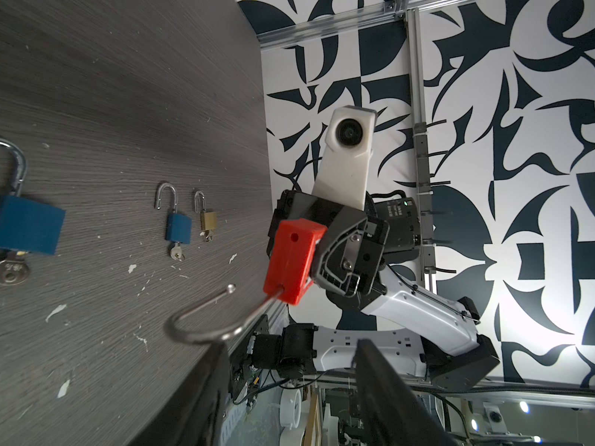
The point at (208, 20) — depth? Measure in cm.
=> 44.8 cm
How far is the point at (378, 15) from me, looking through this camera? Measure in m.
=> 0.702 m
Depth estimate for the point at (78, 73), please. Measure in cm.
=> 22.0 cm
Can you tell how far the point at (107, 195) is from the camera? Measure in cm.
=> 24.6 cm
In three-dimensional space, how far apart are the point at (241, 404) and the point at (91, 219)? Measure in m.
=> 0.433 m
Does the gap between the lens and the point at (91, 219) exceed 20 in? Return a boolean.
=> False
